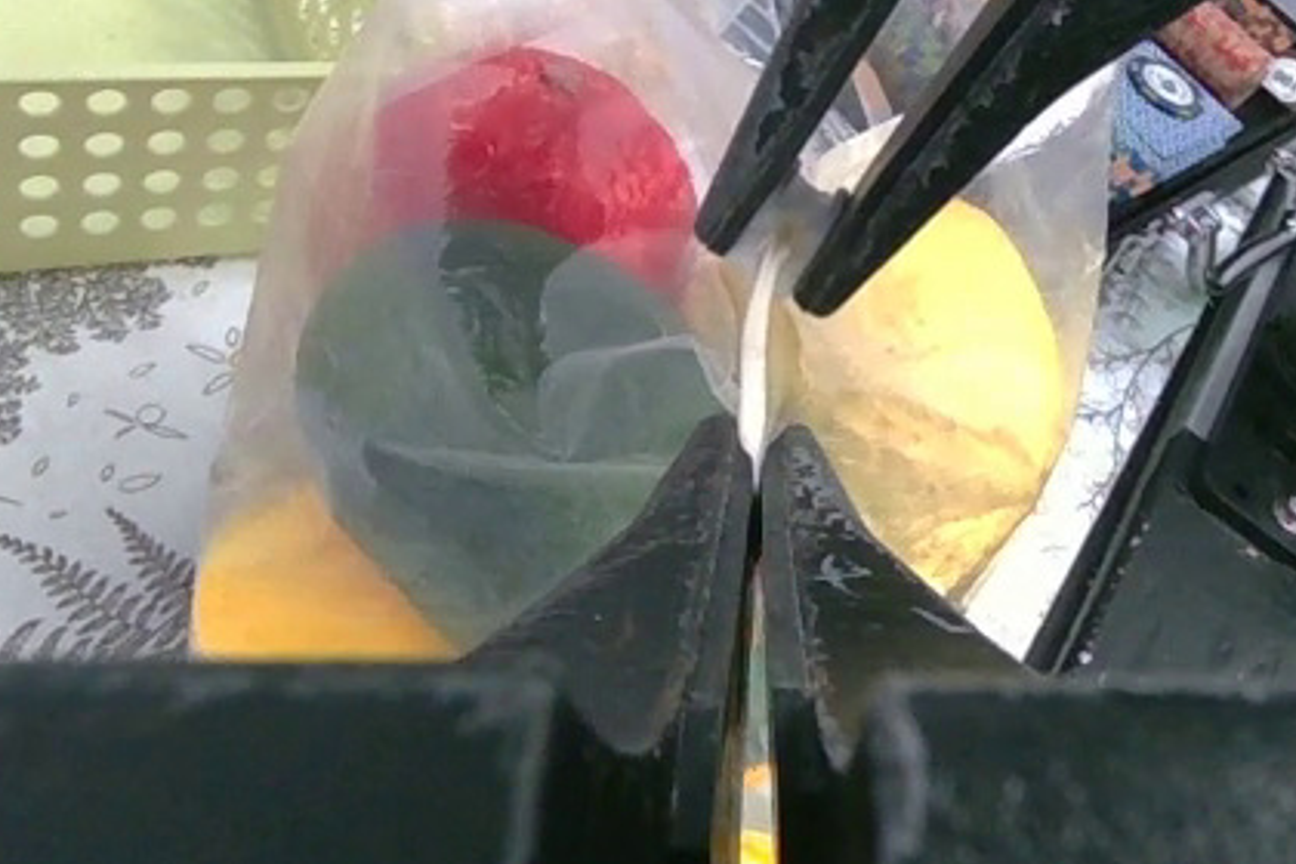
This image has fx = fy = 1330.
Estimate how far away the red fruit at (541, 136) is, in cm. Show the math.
Actual size ≈ 2.3 cm
Opposite edges: (525, 224), (557, 58)
Size in the image = √((557 − 525)² + (224 − 58)²) = 169 px
Distance = focal length × actual size / size in the image = 1330 × 2.3 / 169 = 18.1 cm
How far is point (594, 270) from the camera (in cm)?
16.6
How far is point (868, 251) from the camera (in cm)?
14.5
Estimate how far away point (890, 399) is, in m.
0.170
